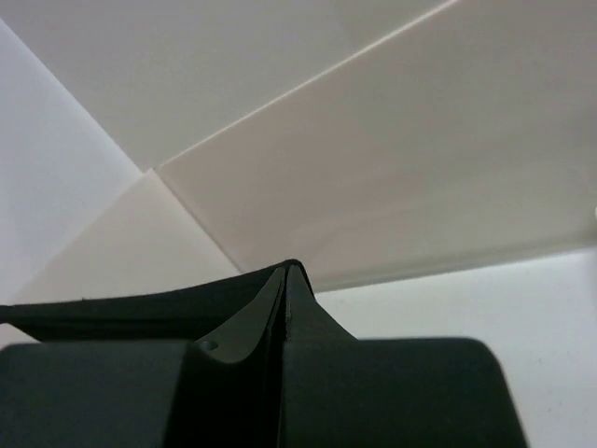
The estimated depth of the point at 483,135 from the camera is 65.8 centimeters.
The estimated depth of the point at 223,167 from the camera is 94.7 centimeters.
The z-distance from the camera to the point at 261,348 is 7.3 centimeters.
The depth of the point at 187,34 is 76.4 centimeters.
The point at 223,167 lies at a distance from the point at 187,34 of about 31.4 centimeters.
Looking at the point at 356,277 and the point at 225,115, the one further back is the point at 356,277.
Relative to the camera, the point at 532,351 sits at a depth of 64.5 centimeters.
